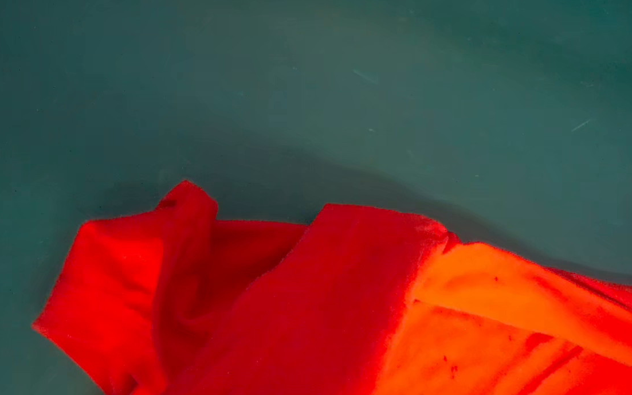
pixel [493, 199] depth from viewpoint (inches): 10.7
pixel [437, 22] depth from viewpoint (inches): 11.0
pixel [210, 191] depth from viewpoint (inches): 8.7
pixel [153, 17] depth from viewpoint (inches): 8.9
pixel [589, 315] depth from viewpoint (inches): 10.4
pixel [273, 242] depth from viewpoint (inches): 8.4
